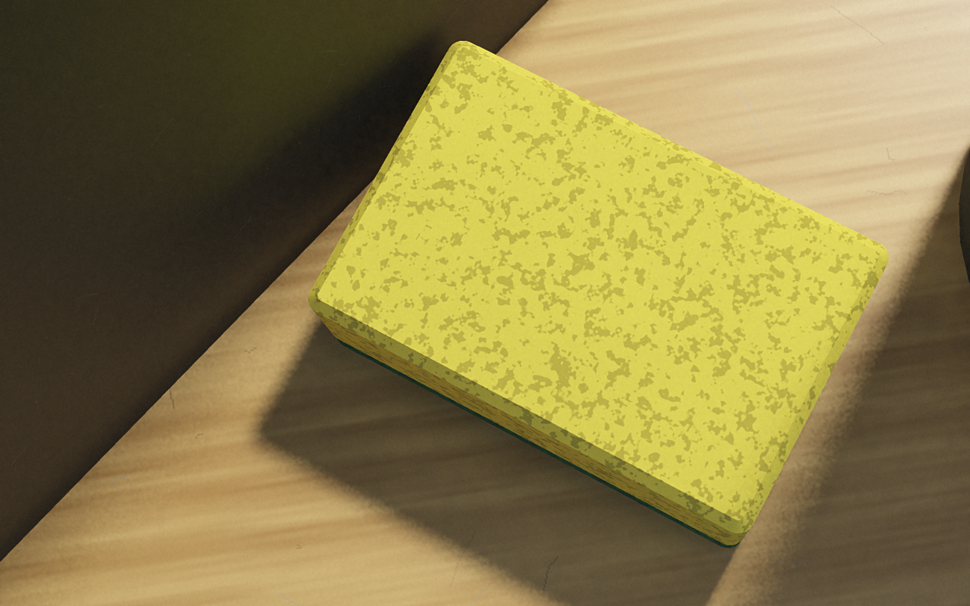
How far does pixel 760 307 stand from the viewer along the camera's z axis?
12.03 inches

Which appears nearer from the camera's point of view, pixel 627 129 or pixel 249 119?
pixel 249 119

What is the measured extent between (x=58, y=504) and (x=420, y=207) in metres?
0.095

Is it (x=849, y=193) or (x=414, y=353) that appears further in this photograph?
(x=849, y=193)

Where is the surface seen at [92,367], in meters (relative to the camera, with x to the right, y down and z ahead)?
(-0.068, 0.011, 0.307)

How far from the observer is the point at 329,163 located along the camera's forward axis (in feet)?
1.069

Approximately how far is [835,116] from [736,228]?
0.052 metres

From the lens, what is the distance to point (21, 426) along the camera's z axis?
30.0 centimetres

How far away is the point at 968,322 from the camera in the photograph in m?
0.337

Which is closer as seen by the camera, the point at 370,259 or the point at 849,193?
the point at 370,259

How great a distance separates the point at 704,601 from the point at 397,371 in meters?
0.072

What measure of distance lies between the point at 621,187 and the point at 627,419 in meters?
0.041

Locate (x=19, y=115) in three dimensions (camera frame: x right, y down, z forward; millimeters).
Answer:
(-59, -24, 225)

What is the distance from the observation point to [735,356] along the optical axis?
304 millimetres

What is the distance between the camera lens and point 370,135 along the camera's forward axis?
1.090ft

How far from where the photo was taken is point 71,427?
320mm

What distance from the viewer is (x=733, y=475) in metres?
0.300
